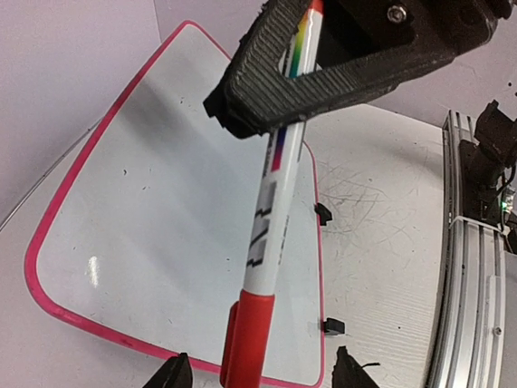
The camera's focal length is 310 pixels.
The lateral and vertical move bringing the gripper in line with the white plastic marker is 0 cm to the left and 2 cm up.
